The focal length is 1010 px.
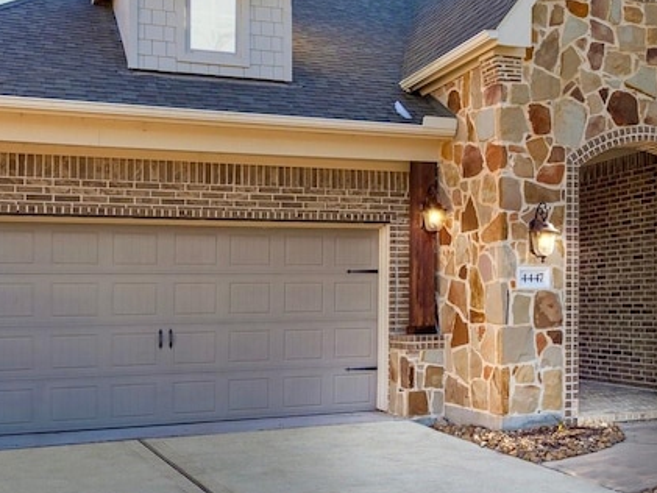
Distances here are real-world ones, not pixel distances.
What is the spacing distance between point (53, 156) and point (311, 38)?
3850 mm

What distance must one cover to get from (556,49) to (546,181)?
1.42 metres

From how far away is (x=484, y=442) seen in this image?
9887mm

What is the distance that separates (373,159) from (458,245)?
53.2 inches

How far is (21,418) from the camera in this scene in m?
10.6

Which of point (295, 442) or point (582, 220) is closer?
point (295, 442)

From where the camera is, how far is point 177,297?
11044 mm

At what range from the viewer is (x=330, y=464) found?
29.2 feet

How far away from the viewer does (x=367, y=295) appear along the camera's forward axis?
1169cm

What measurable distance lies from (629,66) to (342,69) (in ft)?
11.1

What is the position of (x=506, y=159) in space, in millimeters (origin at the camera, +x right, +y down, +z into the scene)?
(1823, -887, 10245)

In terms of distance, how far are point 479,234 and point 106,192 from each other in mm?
3904

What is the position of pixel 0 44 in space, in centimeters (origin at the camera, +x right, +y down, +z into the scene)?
(-348, -216, 1091)

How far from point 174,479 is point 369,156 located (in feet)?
14.2

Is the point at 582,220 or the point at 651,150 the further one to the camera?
the point at 582,220

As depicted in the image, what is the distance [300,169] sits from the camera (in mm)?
11226

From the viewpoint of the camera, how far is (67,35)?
11499 mm

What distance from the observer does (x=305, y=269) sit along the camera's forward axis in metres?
11.5

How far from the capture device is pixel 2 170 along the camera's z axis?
10.3 m

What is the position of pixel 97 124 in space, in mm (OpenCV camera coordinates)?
(-2310, -1240, 10287)
